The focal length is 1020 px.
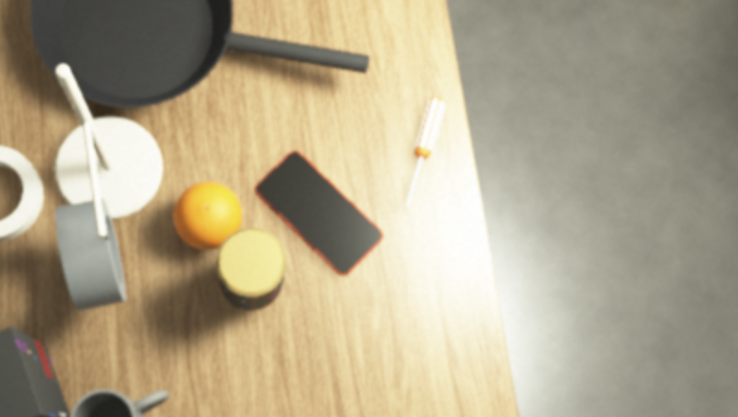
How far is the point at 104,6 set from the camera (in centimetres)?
123.4

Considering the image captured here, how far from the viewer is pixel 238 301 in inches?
43.75

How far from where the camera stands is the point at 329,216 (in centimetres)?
119.5

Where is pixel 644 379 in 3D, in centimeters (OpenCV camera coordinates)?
(56.3, 35.0, 211.0)

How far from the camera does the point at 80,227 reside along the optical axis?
1.011 meters

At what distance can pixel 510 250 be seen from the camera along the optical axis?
2.147 meters

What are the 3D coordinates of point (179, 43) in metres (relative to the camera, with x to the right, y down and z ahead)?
(-0.232, -0.202, 1.233)

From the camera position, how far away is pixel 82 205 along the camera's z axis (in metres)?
1.036

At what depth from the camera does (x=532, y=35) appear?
2276 mm

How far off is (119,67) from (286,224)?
281 mm

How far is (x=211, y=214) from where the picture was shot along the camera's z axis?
3.660ft

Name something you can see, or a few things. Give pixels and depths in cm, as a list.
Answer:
- pan [146,17]: 123.6 cm
- screwdriver [427,135]: 122.1 cm
